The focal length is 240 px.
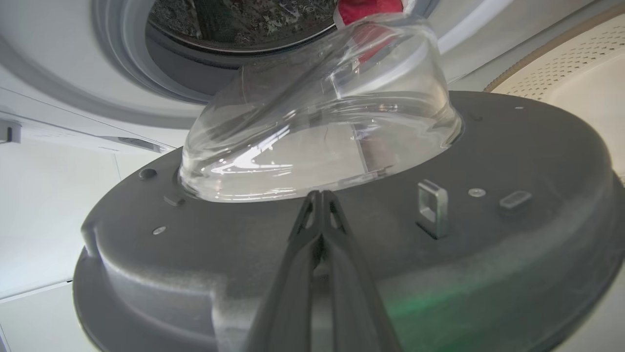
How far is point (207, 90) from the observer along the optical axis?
29.8 centimetres

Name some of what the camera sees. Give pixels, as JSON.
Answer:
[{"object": "washing machine", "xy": [63, 88]}]

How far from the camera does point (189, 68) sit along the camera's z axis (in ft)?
0.894

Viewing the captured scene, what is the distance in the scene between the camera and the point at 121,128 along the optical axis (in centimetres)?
28.5
